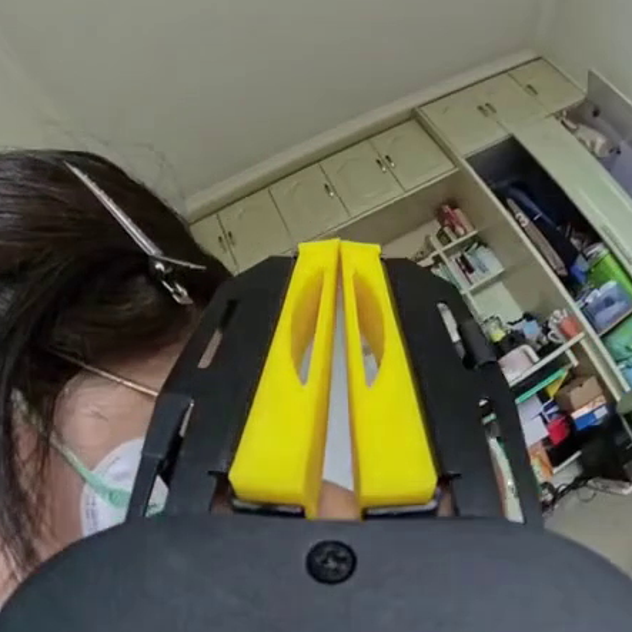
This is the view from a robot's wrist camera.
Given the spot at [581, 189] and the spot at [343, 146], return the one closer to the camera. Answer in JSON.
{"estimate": "spot at [581, 189]"}
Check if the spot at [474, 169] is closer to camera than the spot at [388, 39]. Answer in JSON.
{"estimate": false}
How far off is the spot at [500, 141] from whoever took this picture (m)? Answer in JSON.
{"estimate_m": 2.53}
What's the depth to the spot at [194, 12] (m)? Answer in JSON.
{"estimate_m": 1.66}
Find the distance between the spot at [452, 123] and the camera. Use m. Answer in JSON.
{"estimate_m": 2.65}
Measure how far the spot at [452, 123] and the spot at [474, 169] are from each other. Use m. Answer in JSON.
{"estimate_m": 0.40}
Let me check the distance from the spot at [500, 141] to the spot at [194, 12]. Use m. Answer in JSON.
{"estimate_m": 2.19}
